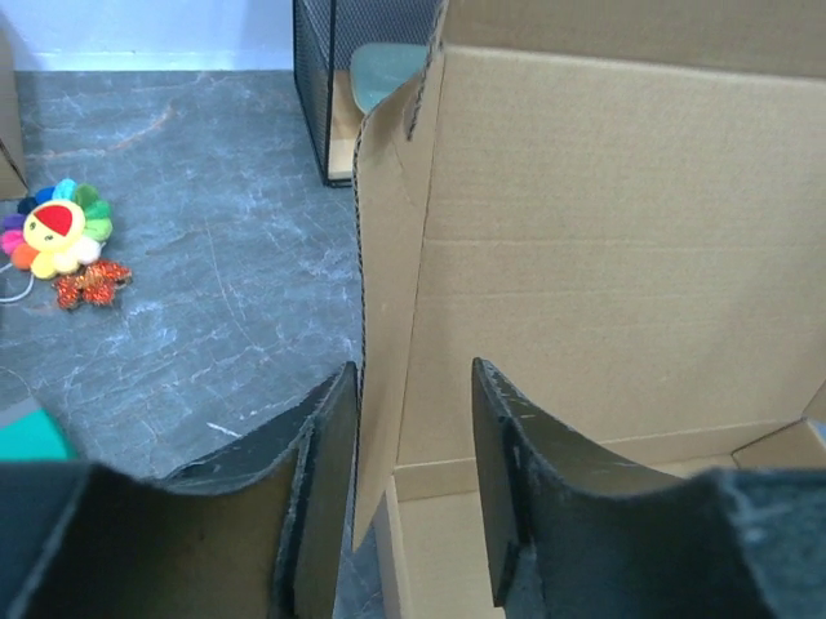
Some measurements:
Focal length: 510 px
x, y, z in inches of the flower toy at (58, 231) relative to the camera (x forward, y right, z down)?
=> (13.0, -9.4, -2.1)
